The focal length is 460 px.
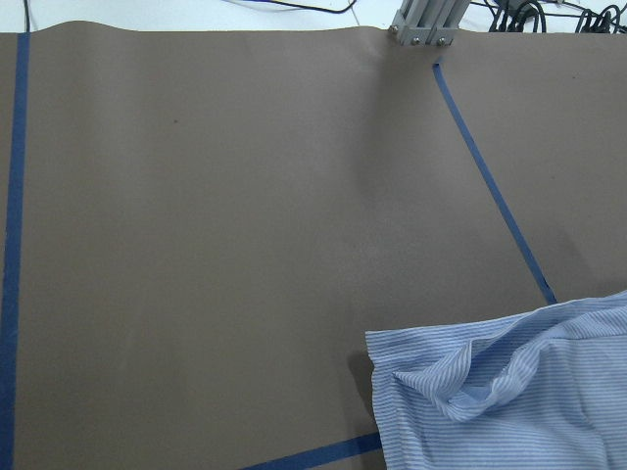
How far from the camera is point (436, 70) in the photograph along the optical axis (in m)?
0.493

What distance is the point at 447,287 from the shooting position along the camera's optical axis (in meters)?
0.366

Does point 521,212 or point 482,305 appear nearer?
point 482,305

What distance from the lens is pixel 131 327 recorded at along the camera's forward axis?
0.302m

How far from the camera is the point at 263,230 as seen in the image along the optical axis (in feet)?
1.173

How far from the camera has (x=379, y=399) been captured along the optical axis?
306 millimetres

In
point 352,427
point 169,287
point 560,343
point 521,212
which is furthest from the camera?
point 521,212

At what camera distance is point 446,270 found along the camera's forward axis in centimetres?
37.3

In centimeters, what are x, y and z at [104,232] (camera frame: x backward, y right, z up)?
(-33.0, -15.2, 0.4)

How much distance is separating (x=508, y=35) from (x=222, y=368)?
51.3 cm

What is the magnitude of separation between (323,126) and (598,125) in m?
0.318

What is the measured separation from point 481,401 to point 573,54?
46.9 centimetres

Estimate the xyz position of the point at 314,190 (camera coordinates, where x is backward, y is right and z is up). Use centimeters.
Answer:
(-38.6, 0.1, 4.0)

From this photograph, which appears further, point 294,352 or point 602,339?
point 602,339

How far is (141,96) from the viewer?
39.8cm

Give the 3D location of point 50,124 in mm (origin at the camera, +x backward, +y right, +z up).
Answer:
(-366, -212, 91)

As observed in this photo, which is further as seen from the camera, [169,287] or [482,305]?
[482,305]

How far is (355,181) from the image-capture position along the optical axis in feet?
1.308

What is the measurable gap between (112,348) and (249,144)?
0.649 ft

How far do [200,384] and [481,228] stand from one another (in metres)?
0.266

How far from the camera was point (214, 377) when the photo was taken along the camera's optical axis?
0.976 feet

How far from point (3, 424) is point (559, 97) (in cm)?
58.8

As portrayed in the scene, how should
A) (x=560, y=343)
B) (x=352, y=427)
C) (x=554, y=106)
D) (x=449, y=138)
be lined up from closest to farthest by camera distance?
(x=352, y=427), (x=560, y=343), (x=449, y=138), (x=554, y=106)
